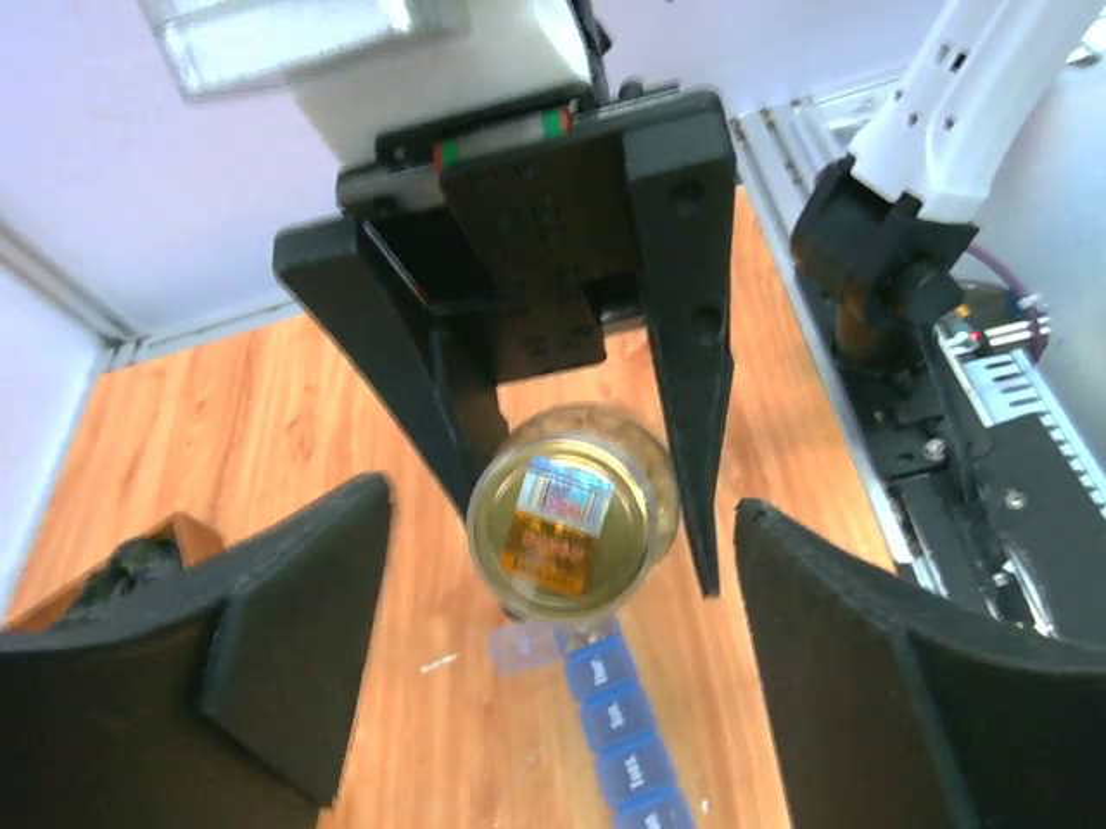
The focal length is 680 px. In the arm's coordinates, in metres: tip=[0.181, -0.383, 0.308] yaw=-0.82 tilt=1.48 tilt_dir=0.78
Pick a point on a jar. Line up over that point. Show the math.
Jar: pixel (574, 508)
Going straight down, the gripper lands at: (560, 504)
Error right in the image: about 0.006 m
Error up in the image: about -0.007 m
Image right, in the arm's axes = (cos(yaw), sin(yaw)) = (cos(-0.82), sin(-0.82)) = (0.682, -0.731)
Image up, in the arm's axes = (-sin(yaw), cos(yaw)) = (0.731, 0.682)
Move = error right * image right + error up * image up = 0.006 * (0.682, -0.731) + (-0.007) * (0.731, 0.682) = (-0.001, -0.009) m
Target = tip + move = (0.181, -0.383) + (-0.001, -0.009) = (0.180, -0.392) m
Distance to move = sqrt((-0.001)^2 + (-0.009)^2) = 0.009 m
Already lined up (within 0.02 m)? 0.009 < 0.02, so yes
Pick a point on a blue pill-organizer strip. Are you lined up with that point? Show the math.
Blue pill-organizer strip: pixel (643, 795)
Going straight down, the gripper lands at: (560, 504)
Error right in the image: about -0.044 m, ignoring height (the point only appears right of the landing spot because of the viewpoint)
Error up in the image: about -0.031 m
Image right, in the arm's axes = (cos(yaw), sin(yaw)) = (cos(-0.82), sin(-0.82)) = (0.682, -0.731)
Image up, in the arm's axes = (-sin(yaw), cos(yaw)) = (0.731, 0.682)
Move = error right * image right + error up * image up = -0.044 * (0.682, -0.731) + (-0.031) * (0.731, 0.682) = (-0.053, 0.011) m
Target = tip + move = (0.181, -0.383) + (-0.053, 0.011) = (0.128, -0.372) m
Distance to move = sqrt((-0.053)^2 + 0.011^2) = 0.054 m
Lined up (within 0.02 m)? 0.054 >= 0.02, so no
